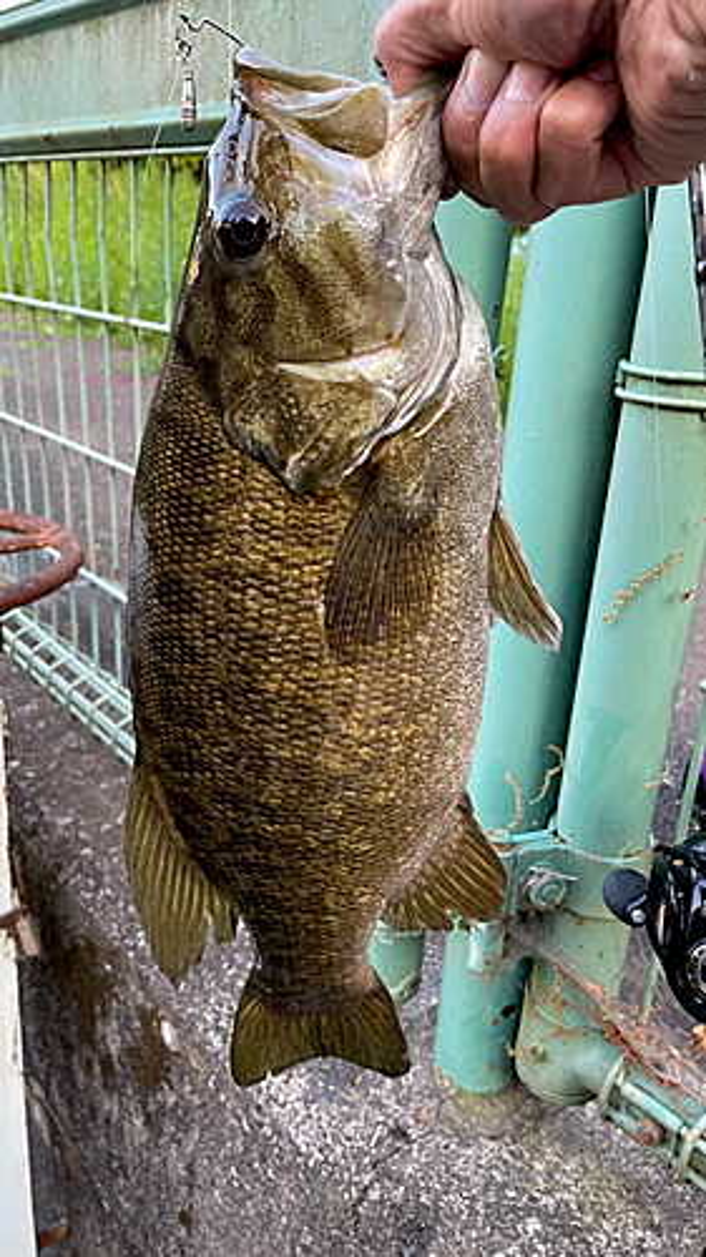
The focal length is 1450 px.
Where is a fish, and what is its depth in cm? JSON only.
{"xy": [315, 571], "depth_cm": 55.0}
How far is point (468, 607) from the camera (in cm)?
57.3
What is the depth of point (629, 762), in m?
0.791
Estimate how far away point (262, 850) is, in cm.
58.7
